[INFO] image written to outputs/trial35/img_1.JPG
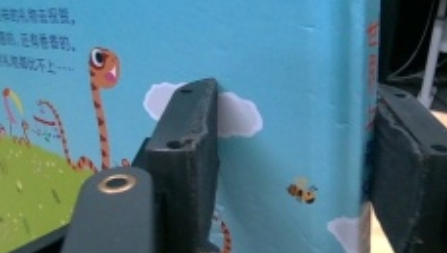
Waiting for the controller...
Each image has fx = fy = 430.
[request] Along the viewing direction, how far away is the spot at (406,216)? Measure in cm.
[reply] 7.9 cm.
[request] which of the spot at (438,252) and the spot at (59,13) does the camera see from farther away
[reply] The spot at (59,13).
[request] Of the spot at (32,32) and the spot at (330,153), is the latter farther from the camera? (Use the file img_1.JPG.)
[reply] No.
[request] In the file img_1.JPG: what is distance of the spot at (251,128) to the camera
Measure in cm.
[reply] 9.7 cm.
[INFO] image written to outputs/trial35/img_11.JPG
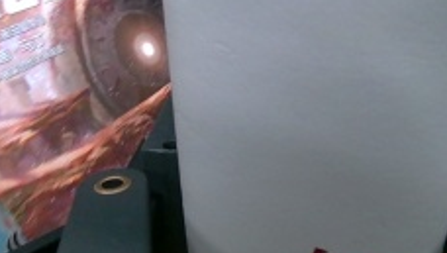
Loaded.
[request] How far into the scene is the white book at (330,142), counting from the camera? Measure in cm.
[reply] 5.8 cm.
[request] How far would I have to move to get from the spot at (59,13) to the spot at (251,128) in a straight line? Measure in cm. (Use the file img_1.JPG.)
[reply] 8.4 cm.
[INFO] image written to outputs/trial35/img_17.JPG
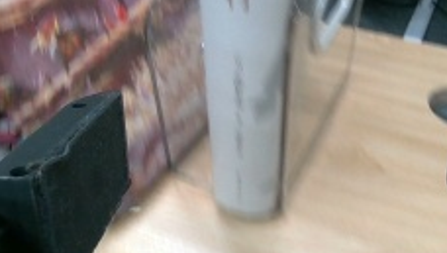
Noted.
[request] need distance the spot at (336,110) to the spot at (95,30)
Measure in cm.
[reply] 18.7 cm.
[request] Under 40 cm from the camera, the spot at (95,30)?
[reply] Yes.
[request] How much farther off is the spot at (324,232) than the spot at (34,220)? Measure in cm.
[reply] 18.8 cm.
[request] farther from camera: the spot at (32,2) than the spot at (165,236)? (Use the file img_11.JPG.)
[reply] Yes.
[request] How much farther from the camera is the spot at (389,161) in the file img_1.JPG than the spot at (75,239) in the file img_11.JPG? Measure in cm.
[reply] 2.1 cm.
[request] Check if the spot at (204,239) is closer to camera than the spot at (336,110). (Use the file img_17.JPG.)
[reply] Yes.
